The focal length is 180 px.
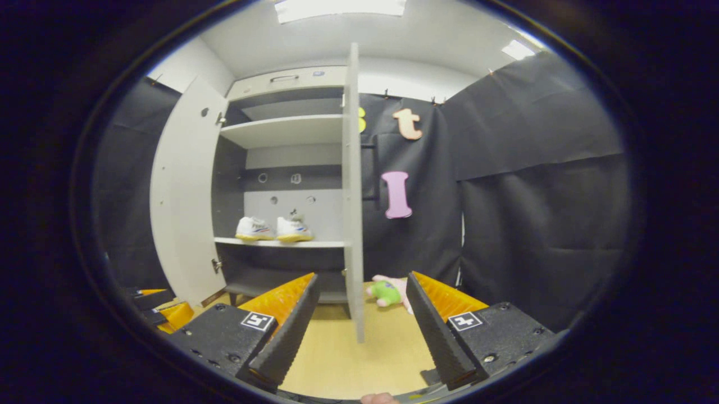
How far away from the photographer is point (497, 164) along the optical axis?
2.334 ft

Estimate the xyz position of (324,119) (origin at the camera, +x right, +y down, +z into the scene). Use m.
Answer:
(-0.118, -0.320, 0.514)

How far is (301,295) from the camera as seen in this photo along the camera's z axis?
4.23 inches

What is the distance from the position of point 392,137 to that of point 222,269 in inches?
45.14

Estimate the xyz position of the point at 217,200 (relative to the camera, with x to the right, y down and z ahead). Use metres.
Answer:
(-0.519, -0.027, 0.497)

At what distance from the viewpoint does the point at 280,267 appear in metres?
0.725

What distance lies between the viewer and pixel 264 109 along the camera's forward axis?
581mm

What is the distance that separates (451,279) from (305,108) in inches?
55.66

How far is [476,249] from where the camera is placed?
90.2 cm

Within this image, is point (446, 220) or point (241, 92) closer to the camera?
point (241, 92)

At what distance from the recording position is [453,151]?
102.2 centimetres

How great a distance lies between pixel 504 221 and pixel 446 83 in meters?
1.385

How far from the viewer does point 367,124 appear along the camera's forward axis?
1.020m

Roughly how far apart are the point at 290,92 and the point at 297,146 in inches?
11.58

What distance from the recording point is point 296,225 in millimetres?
491

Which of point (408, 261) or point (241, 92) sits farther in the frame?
point (408, 261)

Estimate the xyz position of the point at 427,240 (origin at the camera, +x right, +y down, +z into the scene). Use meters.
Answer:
(0.403, 0.234, 1.026)

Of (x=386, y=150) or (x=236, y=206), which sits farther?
(x=386, y=150)

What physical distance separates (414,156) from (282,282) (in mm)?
1005

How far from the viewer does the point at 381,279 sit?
764mm

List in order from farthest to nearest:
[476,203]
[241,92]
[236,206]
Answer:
[476,203] > [236,206] > [241,92]

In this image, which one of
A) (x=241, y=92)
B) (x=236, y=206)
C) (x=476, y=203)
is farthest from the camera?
(x=476, y=203)

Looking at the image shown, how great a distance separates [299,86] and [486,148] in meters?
0.961
